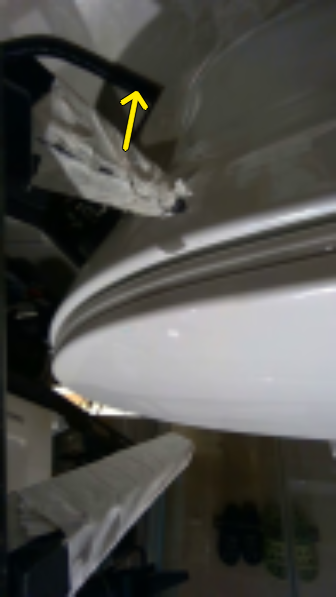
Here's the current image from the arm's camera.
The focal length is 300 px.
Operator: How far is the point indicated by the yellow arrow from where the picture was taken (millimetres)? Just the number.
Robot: 495
